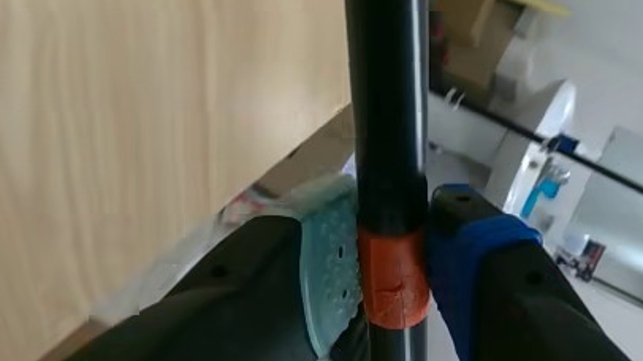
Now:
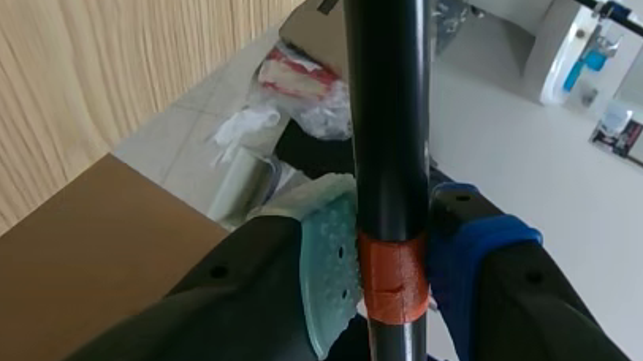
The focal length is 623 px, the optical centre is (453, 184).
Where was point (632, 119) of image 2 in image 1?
[591, 241]
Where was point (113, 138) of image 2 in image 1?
[97, 299]
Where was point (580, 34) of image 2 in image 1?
[533, 164]
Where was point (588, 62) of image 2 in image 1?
[543, 190]
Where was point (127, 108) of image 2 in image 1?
[112, 273]
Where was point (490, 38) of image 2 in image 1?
[449, 172]
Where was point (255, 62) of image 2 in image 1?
[220, 204]
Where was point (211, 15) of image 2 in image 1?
[188, 190]
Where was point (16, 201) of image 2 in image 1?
out of view
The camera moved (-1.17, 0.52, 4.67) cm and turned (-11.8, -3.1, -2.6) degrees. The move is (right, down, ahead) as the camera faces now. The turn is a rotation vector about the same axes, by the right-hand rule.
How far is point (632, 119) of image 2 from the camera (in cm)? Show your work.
Same point in image 1: (591, 241)
Lens distortion: small
Without the rotation = (591, 241) rotated by (11.8, 3.1, 2.6) degrees = (627, 119)
Parallax in x = 627 − 632 = -5 px, too small to triangulate
Depth by eye ≈ 227.8 cm
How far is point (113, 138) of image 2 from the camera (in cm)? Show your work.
Same point in image 1: (97, 299)
Lens distortion: small
Without the rotation = (97, 299) rotated by (11.8, 3.1, 2.6) degrees = (143, 153)
Parallax in x = 143 − 113 = 30 px
Pixels from centre = 143 − 453 = -310 px
Depth = (focal length × move right − pixels from centre × move ahead) ÷ parallax = (623 × (-1.17) − (-310) × 4.67) ÷ 30 = (-728.91 − (-1447.7)) ÷ 30 = 718.79 ÷ 30 = 24.0 cm
